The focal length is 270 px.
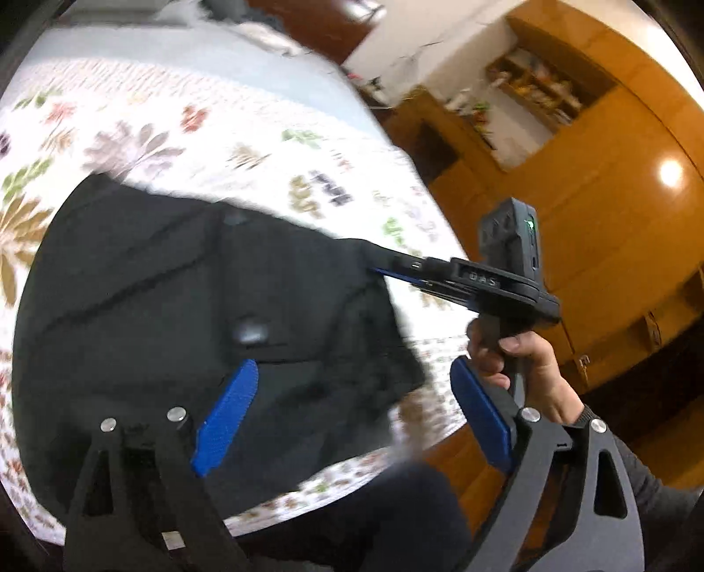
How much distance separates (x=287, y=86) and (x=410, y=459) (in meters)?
0.916

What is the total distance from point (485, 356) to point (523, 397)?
0.187 ft

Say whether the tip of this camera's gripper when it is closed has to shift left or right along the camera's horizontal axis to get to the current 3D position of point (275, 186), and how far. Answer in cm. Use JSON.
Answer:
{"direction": "left", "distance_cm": 11.0}

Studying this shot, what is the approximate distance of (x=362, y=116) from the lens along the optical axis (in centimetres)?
89.3

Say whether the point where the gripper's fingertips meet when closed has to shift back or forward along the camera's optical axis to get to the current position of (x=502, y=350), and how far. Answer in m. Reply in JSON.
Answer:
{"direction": "forward", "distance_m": 0.070}

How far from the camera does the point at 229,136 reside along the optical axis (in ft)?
1.161

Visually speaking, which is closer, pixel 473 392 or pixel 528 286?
pixel 473 392

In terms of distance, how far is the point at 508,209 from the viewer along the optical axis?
0.700 ft

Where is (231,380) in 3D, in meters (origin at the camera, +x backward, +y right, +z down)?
(-0.092, -0.047, 0.035)

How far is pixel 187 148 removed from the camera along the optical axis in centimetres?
29.0

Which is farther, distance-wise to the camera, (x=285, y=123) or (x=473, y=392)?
(x=285, y=123)

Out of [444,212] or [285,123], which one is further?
[444,212]

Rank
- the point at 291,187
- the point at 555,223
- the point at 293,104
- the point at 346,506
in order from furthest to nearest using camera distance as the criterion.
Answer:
the point at 555,223
the point at 293,104
the point at 291,187
the point at 346,506

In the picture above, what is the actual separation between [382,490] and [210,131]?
0.542 meters

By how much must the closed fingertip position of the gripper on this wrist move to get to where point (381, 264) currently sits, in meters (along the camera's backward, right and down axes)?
(-0.101, 0.024, -0.057)

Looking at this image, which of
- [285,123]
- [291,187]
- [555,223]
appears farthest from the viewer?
[555,223]

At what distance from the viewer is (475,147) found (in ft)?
5.048

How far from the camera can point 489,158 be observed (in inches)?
57.85

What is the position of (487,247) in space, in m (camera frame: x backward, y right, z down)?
(-0.250, 0.135, -0.043)

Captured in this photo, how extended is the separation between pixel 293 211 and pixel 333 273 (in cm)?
17.7

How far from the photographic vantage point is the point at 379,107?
1.633m

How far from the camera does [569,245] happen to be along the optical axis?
3.763 ft

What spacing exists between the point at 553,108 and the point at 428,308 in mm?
2336

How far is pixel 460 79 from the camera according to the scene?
1729 mm

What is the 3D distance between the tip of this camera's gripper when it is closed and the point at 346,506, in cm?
19.7

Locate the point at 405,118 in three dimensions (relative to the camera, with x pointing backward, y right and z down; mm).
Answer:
(-1962, 436, -1468)

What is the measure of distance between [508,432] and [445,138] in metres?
2.107
